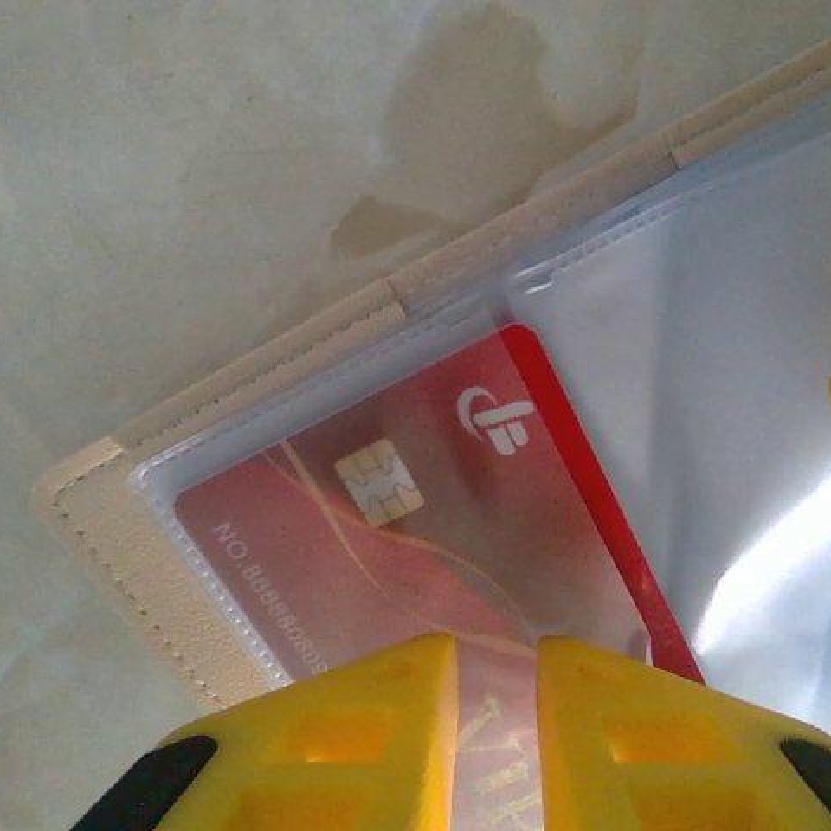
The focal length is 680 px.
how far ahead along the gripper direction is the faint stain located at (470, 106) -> About 3.3 cm, forward only.
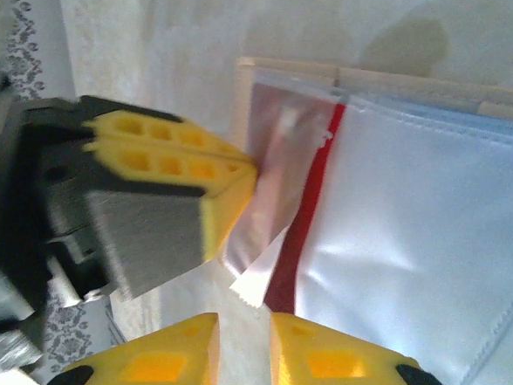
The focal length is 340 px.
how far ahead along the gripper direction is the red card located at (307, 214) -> About 4.7 cm, forward only.
